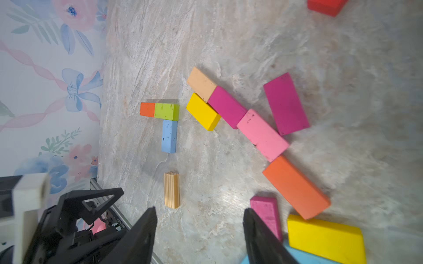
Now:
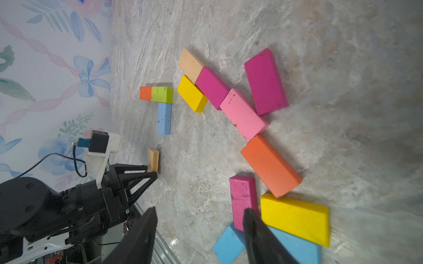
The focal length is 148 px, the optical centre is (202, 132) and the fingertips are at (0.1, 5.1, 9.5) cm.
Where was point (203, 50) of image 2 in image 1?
[214, 70]
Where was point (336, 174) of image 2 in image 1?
[364, 194]
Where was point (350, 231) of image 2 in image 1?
[384, 251]
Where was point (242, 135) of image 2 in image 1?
[263, 155]
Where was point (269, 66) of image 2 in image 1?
[290, 90]
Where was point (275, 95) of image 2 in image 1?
[298, 117]
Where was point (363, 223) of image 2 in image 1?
[396, 242]
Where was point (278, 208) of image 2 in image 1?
[308, 231]
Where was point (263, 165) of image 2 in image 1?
[288, 186]
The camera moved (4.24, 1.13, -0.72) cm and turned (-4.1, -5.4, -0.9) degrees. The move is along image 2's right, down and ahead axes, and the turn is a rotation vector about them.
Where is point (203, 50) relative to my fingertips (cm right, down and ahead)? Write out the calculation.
Same point in image 1: (214, 70)
Lens distortion: small
With the camera's turn undone = (214, 70) rotated by (4.1, 5.4, 0.9) degrees = (230, 57)
Shift in x = 230 − 203 = 27 px
Pixels from centre = 230 − 202 = 28 px
Depth = (focal length × move right − pixels from centre × move ahead) ÷ shift = (148 × 4.24 − 28 × (-0.72)) ÷ 27 = (627.52 − (-20.16)) ÷ 27 = 647.68 ÷ 27 = 24.0 cm
Right of the camera ≈ 0.3 cm
Down from the camera ≈ -12.3 cm
Offset = (right, down, depth) − fingertips = (0.3, -12.3, 24.0) − (0.1, 5.1, 9.5) = (0.2, -17.4, 14.5) cm
Between the fingers? no
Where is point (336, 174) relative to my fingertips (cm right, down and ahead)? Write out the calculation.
Same point in image 1: (364, 194)
Lens distortion: small
With the camera's turn undone = (364, 194) rotated by (4.1, 5.4, 0.9) degrees = (391, 191)
Shift in x = 391 − 336 = 55 px
Pixels from centre = 391 − 202 = 189 px
Depth = (focal length × move right − pixels from centre × move ahead) ÷ shift = (148 × 4.24 − 189 × (-0.72)) ÷ 55 = (627.52 − (-136.08)) ÷ 55 = 763.6 ÷ 55 = 13.9 cm
Right of the camera ≈ 12.6 cm
Down from the camera ≈ 3.7 cm
Offset = (right, down, depth) − fingertips = (12.6, 3.7, 13.9) − (0.1, 5.1, 9.5) = (12.5, -1.4, 4.4) cm
Between the fingers? no
